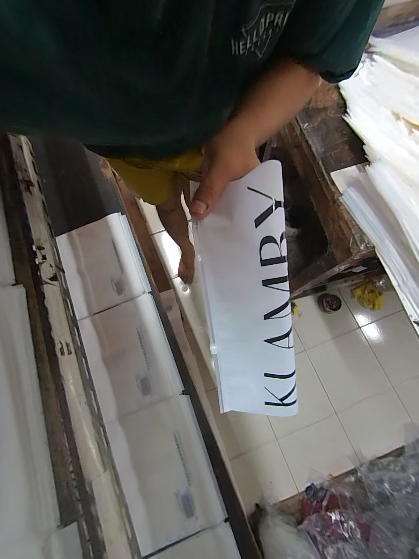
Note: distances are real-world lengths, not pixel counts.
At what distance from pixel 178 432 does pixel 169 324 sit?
0.958ft

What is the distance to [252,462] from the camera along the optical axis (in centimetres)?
98.8

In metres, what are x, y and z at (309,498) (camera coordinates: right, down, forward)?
(0.403, 0.878, 0.872)

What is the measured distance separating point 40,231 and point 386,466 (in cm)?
136.6

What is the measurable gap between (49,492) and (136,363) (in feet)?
1.266

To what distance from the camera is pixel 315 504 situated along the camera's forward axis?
85.6 cm

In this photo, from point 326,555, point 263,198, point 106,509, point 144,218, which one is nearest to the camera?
point 263,198

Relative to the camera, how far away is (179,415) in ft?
1.956

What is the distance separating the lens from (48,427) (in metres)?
0.278

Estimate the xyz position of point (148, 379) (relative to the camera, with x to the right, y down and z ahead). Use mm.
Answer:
(-177, 290, 629)

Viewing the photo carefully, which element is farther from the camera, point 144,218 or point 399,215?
point 144,218

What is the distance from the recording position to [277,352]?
0.236 metres

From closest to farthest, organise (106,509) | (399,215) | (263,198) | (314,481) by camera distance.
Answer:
1. (263,198)
2. (106,509)
3. (399,215)
4. (314,481)

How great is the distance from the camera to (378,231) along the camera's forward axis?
0.352 meters

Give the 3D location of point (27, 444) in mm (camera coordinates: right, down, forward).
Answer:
(-225, 204, 269)

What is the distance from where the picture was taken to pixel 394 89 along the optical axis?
427mm

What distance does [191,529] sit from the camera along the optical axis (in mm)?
529

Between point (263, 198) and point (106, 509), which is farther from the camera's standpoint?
point (106, 509)

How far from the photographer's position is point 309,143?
0.431 metres

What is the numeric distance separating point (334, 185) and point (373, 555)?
46.26 inches

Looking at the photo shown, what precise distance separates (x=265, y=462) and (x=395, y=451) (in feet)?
1.758

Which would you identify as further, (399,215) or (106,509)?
(399,215)

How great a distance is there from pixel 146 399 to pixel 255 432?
24.69 inches
